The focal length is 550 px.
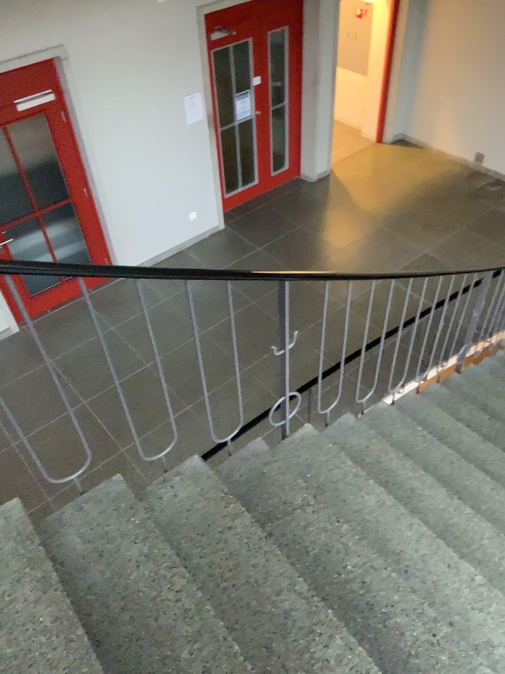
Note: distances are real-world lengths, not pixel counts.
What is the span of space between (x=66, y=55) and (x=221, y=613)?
4.62 m

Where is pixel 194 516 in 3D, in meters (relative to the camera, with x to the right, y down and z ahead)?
(-0.19, 0.64, 1.90)

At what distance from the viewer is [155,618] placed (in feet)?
5.00

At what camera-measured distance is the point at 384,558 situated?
2.03 metres

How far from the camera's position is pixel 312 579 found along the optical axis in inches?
74.3

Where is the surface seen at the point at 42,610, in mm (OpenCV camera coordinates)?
(-527, 707, 1398)

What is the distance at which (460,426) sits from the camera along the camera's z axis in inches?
121

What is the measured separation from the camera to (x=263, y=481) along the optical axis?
7.17 feet

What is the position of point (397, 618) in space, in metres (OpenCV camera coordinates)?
(0.47, 0.94, 1.81)

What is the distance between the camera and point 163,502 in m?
1.91

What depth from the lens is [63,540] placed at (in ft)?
5.56

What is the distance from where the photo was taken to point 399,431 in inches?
114

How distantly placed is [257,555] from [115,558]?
0.45 metres

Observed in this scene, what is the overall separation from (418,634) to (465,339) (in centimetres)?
210

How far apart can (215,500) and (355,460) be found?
841 mm

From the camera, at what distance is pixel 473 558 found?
2.15m
